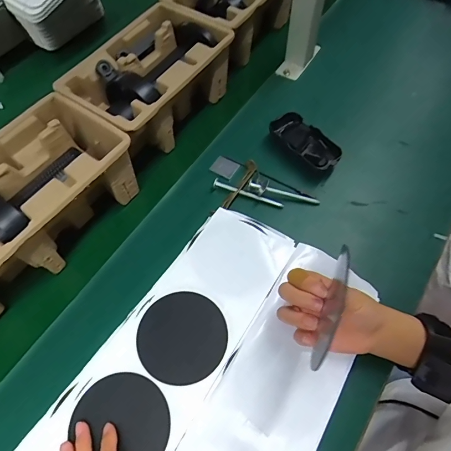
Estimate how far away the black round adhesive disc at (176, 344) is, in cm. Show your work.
Edges: (181, 291), (181, 386)
Physical span ≈ 10.2 cm
Span in pixels = 386 - 291 = 95 px
Focal length ≈ 360 px
Distance = focal length × physical span / span in pixels = 360 × 10.2 / 95 = 38.7 cm
